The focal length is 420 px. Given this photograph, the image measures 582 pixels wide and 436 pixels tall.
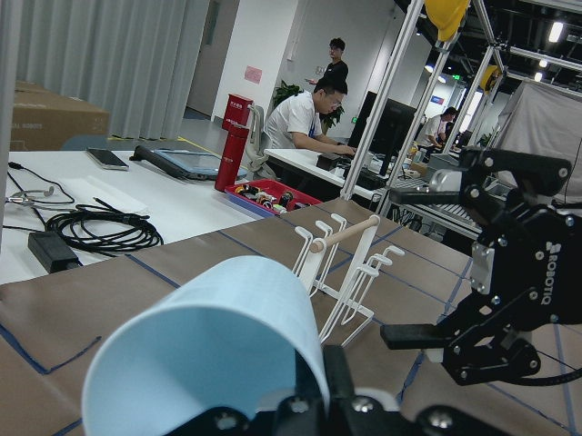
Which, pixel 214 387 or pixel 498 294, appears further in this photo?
pixel 498 294

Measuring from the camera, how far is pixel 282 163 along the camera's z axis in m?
2.328

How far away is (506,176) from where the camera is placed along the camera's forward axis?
0.280 m

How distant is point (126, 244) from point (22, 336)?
40.1 centimetres

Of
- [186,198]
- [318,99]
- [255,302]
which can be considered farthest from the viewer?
[318,99]

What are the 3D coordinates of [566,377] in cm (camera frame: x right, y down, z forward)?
(23.0, 13.3, 35.3)

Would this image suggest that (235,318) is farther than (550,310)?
No

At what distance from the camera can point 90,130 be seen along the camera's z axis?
2976 mm

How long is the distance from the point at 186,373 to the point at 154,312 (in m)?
0.060

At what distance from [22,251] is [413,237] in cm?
105.5

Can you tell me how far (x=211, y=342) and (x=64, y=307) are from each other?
0.428 meters

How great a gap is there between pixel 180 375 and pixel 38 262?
681 millimetres

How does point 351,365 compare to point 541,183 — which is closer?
point 541,183

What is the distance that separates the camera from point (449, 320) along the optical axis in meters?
0.287

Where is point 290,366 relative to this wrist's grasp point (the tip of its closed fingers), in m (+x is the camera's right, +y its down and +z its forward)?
(-0.014, 0.009, 0.032)

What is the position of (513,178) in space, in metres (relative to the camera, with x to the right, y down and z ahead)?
(0.142, -0.027, 0.271)

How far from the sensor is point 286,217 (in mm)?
1139

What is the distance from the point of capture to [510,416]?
62.7 cm

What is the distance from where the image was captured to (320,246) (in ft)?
1.746

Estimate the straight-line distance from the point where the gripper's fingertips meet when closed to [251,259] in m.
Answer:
0.059

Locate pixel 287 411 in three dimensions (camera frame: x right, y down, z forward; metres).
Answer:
(-0.001, 0.051, 0.111)

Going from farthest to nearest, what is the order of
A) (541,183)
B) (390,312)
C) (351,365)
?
(390,312), (351,365), (541,183)

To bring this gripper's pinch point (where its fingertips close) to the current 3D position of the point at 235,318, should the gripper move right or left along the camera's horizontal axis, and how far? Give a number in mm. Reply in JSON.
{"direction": "left", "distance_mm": 41}

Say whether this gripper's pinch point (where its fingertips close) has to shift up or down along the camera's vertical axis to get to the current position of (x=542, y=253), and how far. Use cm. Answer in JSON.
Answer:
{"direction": "up", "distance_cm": 3.6}

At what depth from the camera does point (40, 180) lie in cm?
103.8

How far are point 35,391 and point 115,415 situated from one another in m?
0.350

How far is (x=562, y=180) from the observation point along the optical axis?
0.842ft
